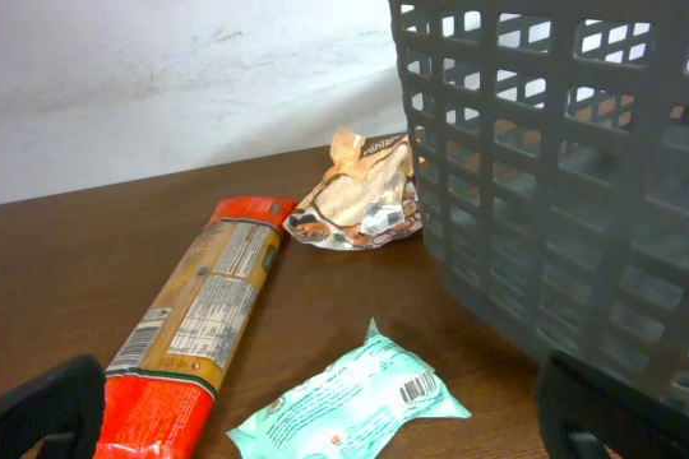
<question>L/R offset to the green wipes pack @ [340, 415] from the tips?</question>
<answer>4 millimetres to the right</answer>
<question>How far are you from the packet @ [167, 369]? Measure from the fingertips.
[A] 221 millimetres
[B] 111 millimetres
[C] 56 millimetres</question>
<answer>A</answer>
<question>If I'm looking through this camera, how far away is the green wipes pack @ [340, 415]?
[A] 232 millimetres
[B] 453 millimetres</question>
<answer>A</answer>
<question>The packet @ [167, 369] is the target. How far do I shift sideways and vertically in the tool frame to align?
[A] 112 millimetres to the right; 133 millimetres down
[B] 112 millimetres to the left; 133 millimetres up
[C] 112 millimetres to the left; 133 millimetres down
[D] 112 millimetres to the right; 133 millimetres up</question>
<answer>C</answer>
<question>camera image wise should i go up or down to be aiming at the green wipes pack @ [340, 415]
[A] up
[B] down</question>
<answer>B</answer>
